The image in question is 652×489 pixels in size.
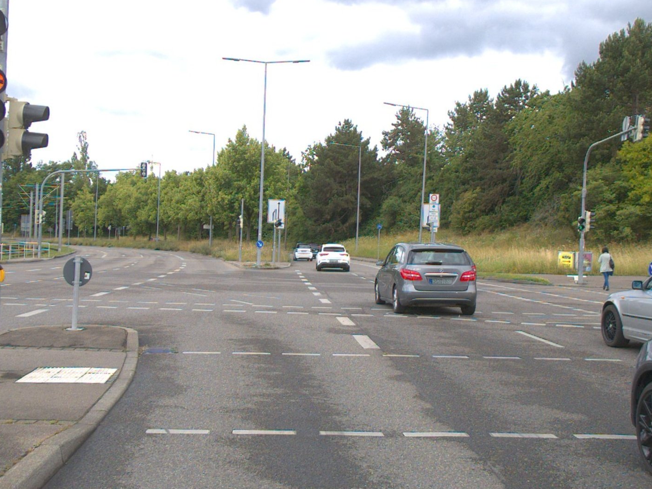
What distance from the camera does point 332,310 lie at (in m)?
16.9

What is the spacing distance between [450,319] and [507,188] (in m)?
57.9

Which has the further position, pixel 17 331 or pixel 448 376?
pixel 17 331

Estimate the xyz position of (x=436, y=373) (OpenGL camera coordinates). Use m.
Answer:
(1.30, -1.45, -8.85)

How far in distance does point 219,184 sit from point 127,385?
54071 mm

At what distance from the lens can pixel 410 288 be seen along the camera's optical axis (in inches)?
615

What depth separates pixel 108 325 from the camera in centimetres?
1274

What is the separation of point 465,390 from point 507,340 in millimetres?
4377

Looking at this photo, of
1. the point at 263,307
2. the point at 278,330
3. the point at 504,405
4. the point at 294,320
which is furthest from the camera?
the point at 263,307

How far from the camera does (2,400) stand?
6.72 meters

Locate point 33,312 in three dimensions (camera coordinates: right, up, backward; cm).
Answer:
(-589, -130, -1486)

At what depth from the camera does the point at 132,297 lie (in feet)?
62.8

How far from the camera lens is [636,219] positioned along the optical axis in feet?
184

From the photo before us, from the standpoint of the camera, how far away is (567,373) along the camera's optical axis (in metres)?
9.11

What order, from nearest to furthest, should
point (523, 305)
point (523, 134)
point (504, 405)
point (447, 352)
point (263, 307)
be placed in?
point (504, 405)
point (447, 352)
point (263, 307)
point (523, 305)
point (523, 134)

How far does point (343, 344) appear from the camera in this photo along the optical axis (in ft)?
36.4

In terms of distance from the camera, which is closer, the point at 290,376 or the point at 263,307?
the point at 290,376

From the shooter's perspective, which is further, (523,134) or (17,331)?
(523,134)

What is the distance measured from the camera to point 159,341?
35.8 feet

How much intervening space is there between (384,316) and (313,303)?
3545mm

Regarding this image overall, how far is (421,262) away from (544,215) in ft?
170

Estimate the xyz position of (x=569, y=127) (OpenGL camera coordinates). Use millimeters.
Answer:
(20494, 9379, -63762)

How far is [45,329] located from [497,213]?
203 ft
